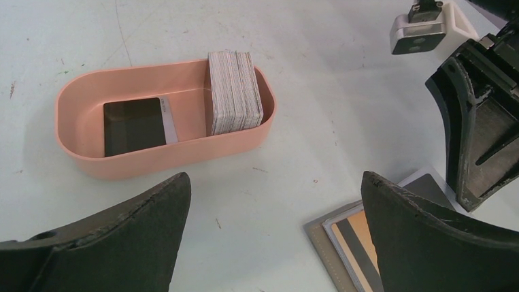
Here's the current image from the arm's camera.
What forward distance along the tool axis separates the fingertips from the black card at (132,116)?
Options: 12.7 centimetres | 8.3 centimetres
12.7 centimetres

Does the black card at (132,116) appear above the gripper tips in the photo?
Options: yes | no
yes

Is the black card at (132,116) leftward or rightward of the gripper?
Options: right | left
left

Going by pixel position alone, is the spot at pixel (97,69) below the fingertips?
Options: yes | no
no

